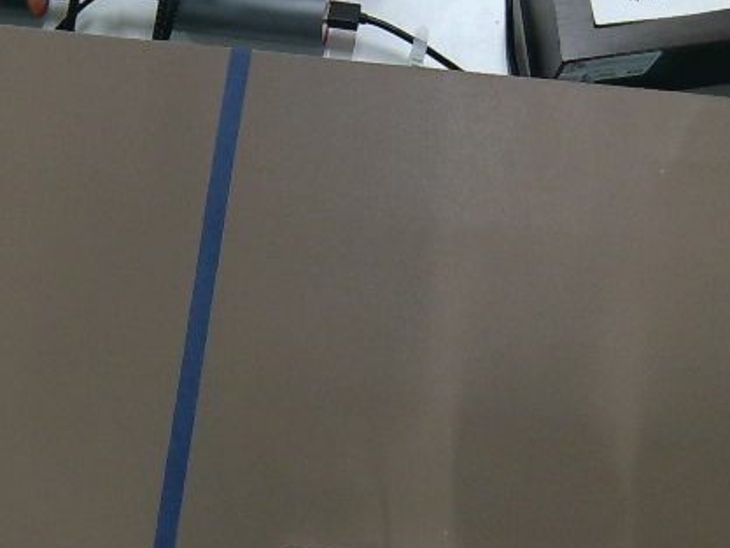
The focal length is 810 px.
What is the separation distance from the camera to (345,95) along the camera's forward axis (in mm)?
387

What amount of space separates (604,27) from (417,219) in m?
0.15

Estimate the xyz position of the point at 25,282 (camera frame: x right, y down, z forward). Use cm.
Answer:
(-15.9, 0.4, 37.5)

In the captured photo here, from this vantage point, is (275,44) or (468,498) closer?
(468,498)

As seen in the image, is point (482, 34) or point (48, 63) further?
point (482, 34)

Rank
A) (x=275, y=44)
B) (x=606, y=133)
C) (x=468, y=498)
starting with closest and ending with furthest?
(x=468, y=498), (x=606, y=133), (x=275, y=44)

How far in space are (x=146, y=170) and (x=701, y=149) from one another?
25.7 centimetres

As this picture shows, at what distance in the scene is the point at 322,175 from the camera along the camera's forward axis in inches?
15.01

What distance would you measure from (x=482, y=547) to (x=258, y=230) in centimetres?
17.6

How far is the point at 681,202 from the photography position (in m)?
0.38

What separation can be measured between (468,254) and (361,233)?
0.05 metres

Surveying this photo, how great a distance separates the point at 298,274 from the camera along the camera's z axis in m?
0.37

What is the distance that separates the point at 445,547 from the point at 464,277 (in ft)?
0.40

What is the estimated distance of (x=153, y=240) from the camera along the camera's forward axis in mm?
377

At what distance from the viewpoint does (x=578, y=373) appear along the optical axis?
366 mm

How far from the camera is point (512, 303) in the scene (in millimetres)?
371

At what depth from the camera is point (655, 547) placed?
13.90 inches

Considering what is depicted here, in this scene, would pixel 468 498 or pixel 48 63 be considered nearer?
pixel 468 498

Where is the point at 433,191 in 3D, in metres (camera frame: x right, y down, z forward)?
(0.031, -0.038, 0.379)

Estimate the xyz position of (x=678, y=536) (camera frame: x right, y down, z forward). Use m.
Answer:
(0.138, 0.116, 0.354)

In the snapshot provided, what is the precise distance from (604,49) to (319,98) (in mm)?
152

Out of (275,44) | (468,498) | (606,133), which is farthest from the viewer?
(275,44)

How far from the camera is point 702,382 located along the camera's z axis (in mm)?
364
